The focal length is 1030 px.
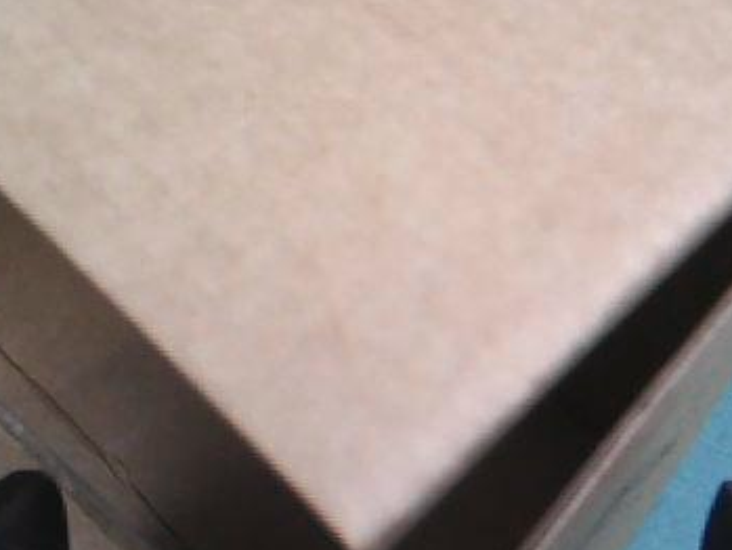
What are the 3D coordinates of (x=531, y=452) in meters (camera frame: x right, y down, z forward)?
(0.044, 0.048, 0.278)

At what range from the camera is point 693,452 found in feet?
0.911

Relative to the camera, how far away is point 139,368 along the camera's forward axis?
0.982ft

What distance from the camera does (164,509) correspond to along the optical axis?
0.282m

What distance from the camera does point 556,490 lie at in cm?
27.3

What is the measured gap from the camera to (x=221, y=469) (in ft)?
0.936

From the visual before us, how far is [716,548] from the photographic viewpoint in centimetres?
11.5

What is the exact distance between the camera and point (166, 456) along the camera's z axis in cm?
28.8

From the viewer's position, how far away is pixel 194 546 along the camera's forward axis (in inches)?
10.93

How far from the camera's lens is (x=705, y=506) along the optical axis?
272 mm

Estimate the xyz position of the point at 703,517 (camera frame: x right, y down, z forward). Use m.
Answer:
(0.088, 0.063, 0.271)
